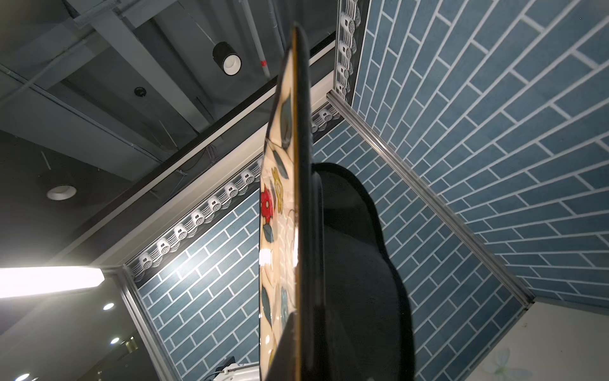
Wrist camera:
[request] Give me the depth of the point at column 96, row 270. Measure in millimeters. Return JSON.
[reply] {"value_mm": 660}
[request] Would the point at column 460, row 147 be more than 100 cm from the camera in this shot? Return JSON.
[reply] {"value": false}
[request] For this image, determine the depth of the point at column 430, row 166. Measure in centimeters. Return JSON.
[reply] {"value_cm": 66.8}
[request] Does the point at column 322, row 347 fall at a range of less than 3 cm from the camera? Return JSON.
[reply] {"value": false}
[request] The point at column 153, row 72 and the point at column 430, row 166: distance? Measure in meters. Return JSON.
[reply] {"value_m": 1.810}
